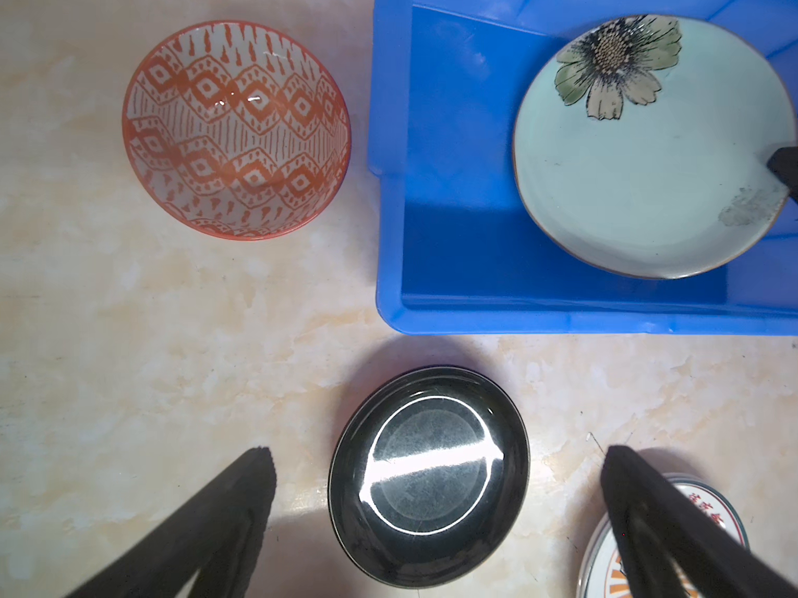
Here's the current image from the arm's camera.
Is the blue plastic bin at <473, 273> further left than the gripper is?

no

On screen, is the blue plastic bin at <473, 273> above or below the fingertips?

above

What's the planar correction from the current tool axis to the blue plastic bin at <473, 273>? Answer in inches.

right: 1.4 in, down: 1.6 in

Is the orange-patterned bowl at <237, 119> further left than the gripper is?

yes

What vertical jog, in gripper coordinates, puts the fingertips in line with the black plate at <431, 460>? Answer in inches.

down: 6.0 in

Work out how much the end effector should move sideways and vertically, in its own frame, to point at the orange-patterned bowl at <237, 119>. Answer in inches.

left: 5.1 in, up: 2.7 in

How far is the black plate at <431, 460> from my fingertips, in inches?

~7.6 in

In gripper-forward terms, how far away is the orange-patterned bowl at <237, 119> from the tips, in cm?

~19.3 cm

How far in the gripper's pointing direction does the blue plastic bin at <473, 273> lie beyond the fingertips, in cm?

~19.4 cm

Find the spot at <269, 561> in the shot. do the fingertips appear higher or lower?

higher

